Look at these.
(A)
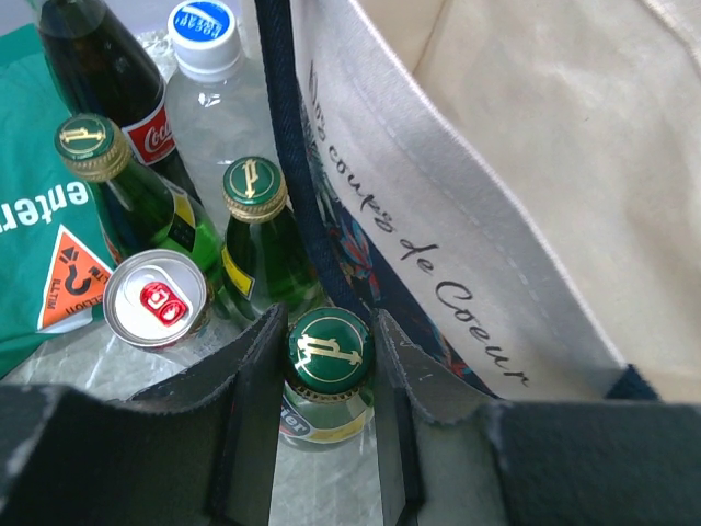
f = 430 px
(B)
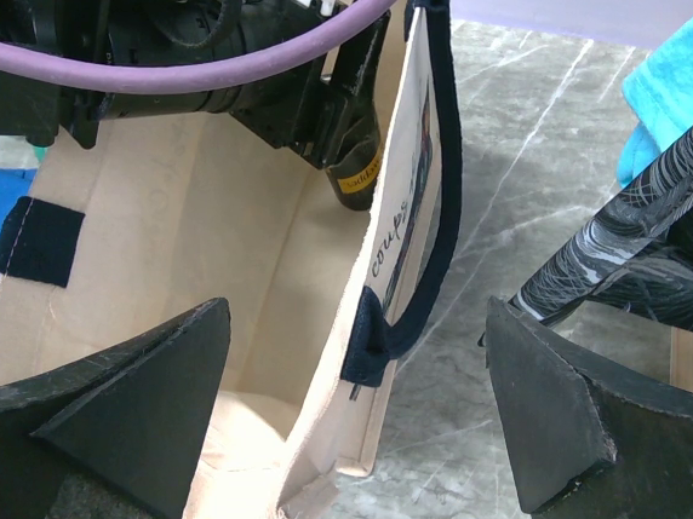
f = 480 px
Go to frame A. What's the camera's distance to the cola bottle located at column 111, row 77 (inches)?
Depth: 8.5 inches.
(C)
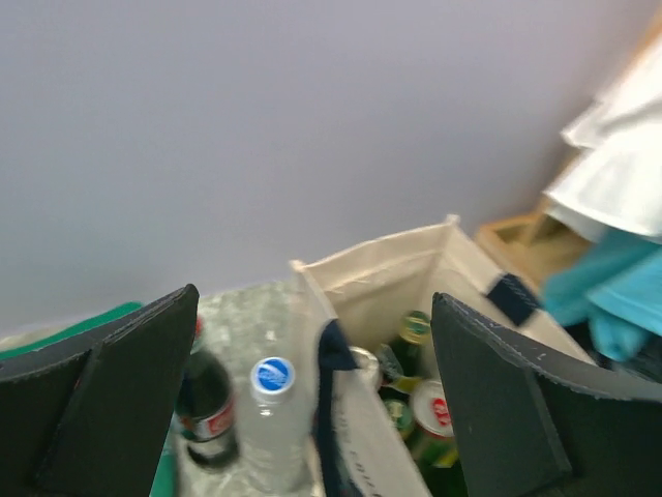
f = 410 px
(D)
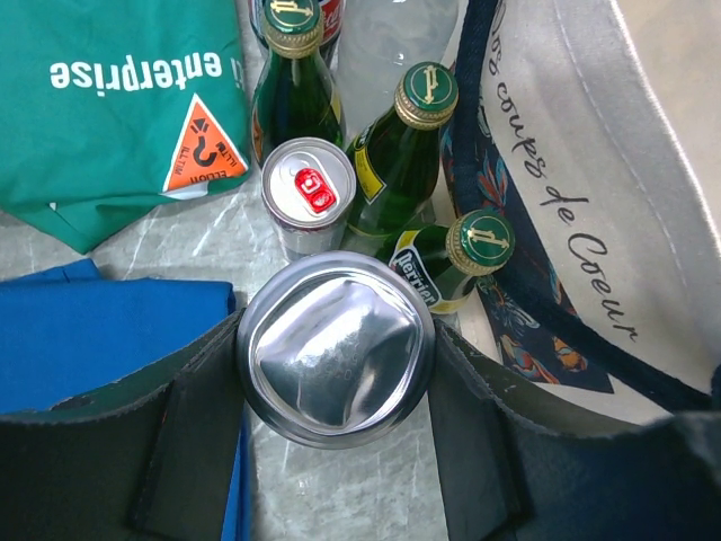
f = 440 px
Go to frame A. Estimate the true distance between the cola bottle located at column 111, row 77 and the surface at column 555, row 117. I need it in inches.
9.8 inches
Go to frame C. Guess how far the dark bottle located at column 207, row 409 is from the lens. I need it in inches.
It's roughly 12.6 inches from the lens.
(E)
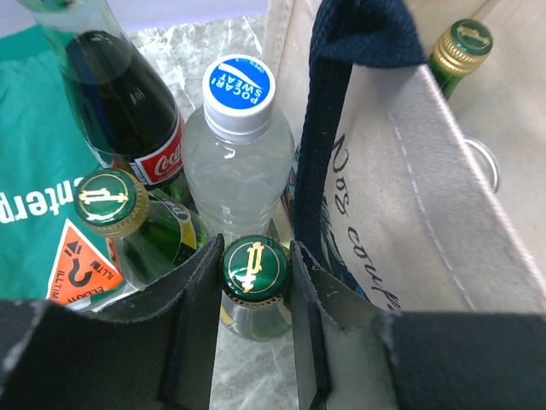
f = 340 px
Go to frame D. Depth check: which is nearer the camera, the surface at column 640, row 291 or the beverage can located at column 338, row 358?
The nearer one is the beverage can located at column 338, row 358.
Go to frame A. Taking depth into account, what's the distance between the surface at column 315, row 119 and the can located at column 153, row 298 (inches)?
The distance is about 4.8 inches.
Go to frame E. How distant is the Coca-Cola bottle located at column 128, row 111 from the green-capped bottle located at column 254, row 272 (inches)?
Somewhere around 4.0 inches.
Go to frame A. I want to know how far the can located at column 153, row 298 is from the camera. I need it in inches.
Roughly 8.6 inches from the viewpoint.
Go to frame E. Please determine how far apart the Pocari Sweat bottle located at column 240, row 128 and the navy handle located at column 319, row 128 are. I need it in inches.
They're about 1.4 inches apart.
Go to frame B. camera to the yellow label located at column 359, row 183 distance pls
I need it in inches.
The yellow label located at column 359, row 183 sits about 15.9 inches away.
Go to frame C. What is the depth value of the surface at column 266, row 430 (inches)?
12.1 inches or so.
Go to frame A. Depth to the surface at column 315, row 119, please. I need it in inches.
About 7.3 inches from the camera.
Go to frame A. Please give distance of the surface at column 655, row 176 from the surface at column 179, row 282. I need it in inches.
They're about 9.8 inches apart.
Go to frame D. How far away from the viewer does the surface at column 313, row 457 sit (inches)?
Close to 13.6 inches.
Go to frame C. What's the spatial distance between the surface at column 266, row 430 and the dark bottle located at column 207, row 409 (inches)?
It comes to 2.0 inches.
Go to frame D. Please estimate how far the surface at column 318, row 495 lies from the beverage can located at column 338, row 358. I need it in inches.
Looks like 10.6 inches.
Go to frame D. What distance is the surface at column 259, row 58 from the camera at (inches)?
About 15.3 inches.
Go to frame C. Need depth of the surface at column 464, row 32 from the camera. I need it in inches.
Maybe 16.8 inches.
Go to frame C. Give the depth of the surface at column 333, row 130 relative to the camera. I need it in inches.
I'd estimate 18.2 inches.
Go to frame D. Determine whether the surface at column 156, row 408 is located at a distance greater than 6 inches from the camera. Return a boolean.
false
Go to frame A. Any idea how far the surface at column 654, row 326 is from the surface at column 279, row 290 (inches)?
Close to 8.5 inches.
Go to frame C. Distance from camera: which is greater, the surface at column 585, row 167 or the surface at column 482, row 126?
Probably the surface at column 482, row 126.
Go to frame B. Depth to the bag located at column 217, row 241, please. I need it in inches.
Looks like 14.7 inches.
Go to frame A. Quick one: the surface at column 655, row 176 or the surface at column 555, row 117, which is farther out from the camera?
It would be the surface at column 555, row 117.
